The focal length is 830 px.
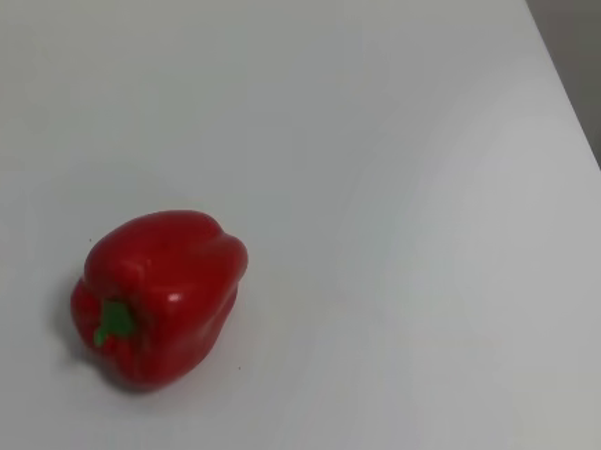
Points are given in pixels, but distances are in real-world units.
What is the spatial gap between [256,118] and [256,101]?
1.7cm

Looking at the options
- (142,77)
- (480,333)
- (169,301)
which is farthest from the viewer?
(142,77)

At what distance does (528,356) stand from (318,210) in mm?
145

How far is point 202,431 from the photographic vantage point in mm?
400

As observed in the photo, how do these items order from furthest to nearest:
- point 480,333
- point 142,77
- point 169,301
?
point 142,77, point 480,333, point 169,301

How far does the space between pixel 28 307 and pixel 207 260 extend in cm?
10.9

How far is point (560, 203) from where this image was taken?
53.0cm

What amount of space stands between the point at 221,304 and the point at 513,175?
0.768 ft

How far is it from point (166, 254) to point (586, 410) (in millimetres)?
227

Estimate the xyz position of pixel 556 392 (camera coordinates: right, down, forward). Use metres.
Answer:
(0.131, 0.086, 0.439)

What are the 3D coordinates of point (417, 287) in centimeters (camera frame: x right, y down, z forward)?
(6.6, 3.6, 47.5)

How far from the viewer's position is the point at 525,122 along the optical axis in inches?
22.80

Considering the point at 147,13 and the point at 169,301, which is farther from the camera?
the point at 147,13

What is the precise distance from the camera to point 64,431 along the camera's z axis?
39.1 cm

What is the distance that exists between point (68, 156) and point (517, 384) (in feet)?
0.96

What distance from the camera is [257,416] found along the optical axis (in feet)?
1.34

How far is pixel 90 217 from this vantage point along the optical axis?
0.48 meters

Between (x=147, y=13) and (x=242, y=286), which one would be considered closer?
(x=242, y=286)

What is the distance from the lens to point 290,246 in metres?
0.48

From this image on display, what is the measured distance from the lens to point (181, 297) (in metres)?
0.38

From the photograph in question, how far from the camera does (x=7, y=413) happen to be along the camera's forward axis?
15.46 inches

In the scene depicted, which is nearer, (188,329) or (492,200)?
(188,329)

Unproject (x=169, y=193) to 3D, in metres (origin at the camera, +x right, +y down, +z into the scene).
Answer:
(-0.079, -0.019, 0.500)
